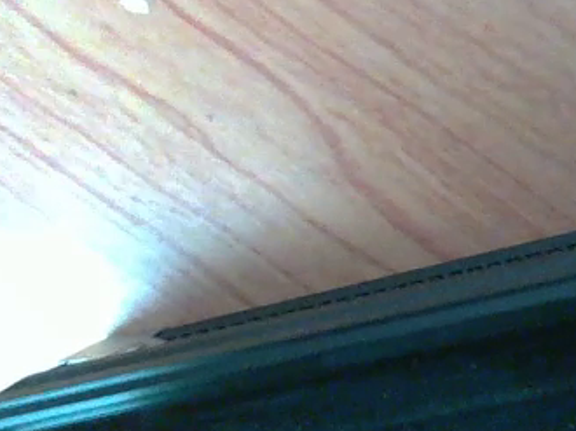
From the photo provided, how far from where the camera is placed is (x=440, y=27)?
0.108 m

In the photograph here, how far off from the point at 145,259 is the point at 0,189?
1.15 inches

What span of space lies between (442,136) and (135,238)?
0.057 m

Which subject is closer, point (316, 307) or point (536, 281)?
point (536, 281)

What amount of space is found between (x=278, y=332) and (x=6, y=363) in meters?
0.066

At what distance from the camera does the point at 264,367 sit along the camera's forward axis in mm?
90

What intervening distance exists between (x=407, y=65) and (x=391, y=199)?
0.022 m

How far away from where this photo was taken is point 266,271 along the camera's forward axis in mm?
121

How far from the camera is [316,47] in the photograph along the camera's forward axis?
0.113 m

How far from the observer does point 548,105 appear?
0.347 feet

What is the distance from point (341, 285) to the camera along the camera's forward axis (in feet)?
0.388

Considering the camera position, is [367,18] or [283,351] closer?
[283,351]

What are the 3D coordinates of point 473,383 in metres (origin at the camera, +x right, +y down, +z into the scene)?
(0.031, 0.028, 0.109)

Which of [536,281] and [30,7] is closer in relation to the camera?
[536,281]

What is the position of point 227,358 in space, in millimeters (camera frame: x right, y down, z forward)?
(-8, 19, 92)

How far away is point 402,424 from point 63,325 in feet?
0.213

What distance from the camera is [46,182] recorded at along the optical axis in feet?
0.419

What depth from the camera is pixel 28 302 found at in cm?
13.3

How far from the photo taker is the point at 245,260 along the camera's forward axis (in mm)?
121

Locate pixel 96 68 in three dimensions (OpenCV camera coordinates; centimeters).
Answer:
(-3.2, -2.5, 12.2)

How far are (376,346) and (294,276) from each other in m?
0.035
